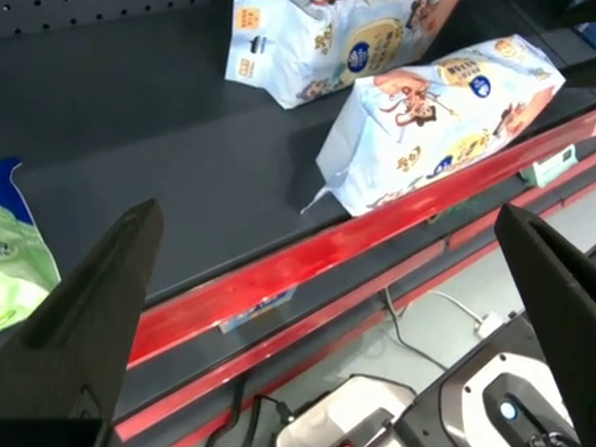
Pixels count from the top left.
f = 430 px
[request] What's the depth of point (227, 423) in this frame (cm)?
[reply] 103.1
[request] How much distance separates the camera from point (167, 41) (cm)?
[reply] 44.6
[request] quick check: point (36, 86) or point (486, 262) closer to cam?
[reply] point (36, 86)
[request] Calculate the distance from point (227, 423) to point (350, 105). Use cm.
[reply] 91.9
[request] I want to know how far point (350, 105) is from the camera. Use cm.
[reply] 34.3
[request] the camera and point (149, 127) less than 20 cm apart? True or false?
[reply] false
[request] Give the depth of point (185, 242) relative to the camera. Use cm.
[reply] 34.6
